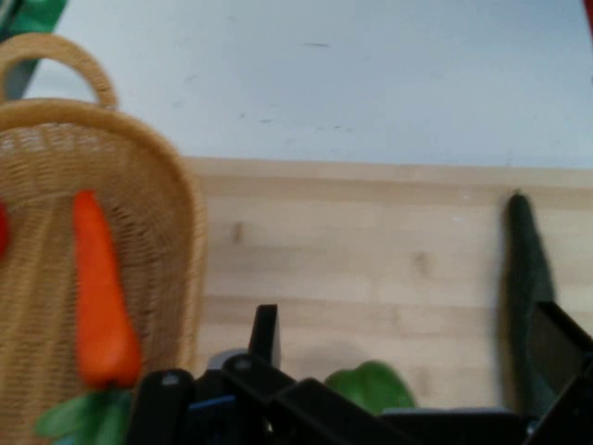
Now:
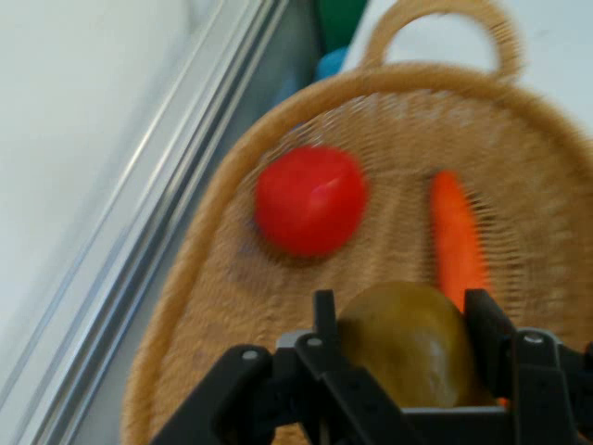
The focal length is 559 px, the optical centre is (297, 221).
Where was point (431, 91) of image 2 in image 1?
[56, 124]
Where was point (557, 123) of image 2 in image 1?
[159, 139]
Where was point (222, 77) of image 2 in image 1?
out of view
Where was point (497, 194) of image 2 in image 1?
[135, 204]
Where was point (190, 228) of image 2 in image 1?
out of view
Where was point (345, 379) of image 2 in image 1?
on the gripper
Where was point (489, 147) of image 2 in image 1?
[122, 166]
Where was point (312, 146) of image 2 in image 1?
out of view
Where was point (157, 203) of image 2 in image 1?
out of view
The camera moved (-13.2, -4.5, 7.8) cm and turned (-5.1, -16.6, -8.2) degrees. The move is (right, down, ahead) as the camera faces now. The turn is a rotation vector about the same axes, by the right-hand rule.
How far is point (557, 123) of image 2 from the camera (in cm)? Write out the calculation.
In image 1: (159, 139)
Lens distortion: small
With the camera's turn undone = (159, 139) rotated by (5.1, 16.6, 8.2) degrees = (339, 83)
Shift in x = 339 − 557 = -218 px
Pixels from centre = 339 − 297 = 42 px
Depth = (focal length × move right − pixels from centre × move ahead) / shift = (559 × (-13.2) − 42 × 7.8) / (-218) = (-7378.8 − 327.6) / (-218) = -7706.4 / (-218) = 35.4 cm
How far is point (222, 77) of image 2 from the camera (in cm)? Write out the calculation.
In image 1: out of view, so can't triangulate
Estimated depth ≈ 58.7 cm
